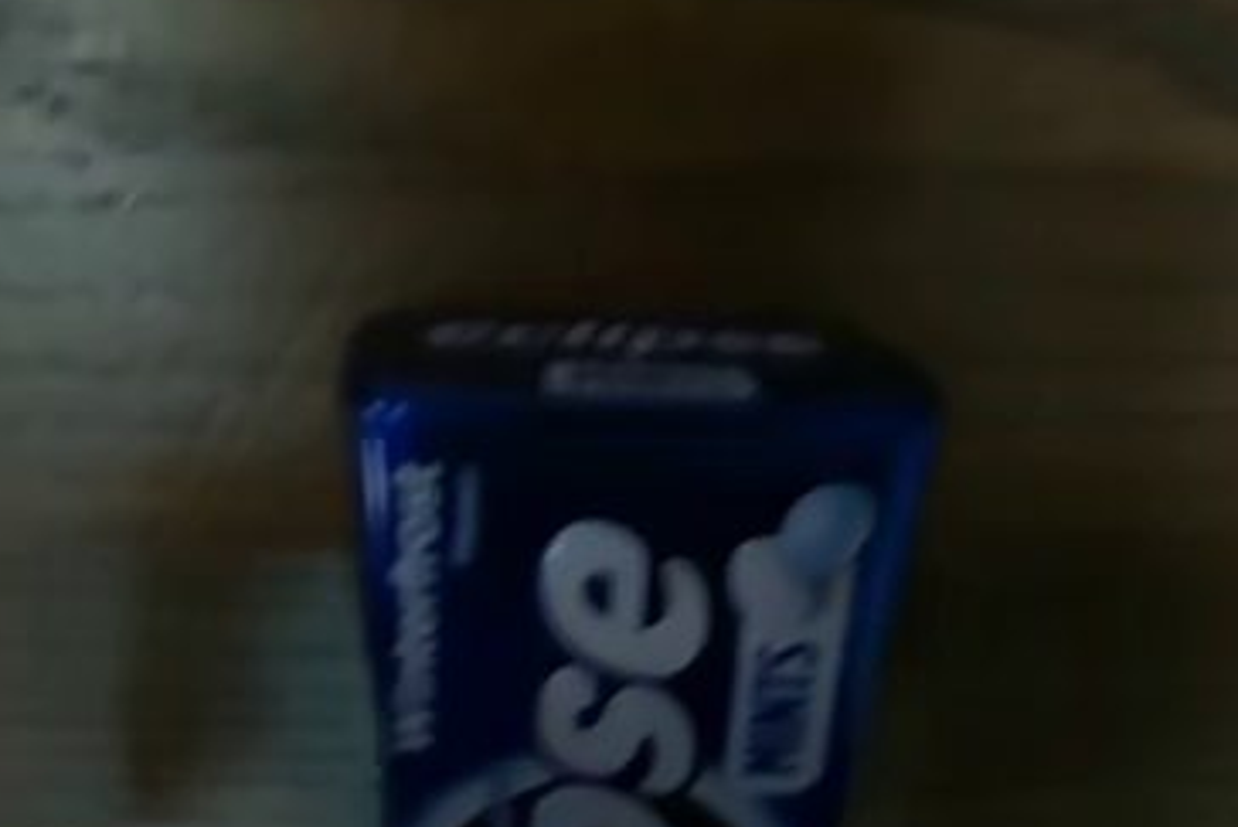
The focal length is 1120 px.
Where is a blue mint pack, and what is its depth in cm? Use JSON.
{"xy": [630, 747], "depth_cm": 7.4}
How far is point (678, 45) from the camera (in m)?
0.081
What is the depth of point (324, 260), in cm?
8.6
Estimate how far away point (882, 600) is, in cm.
7.1
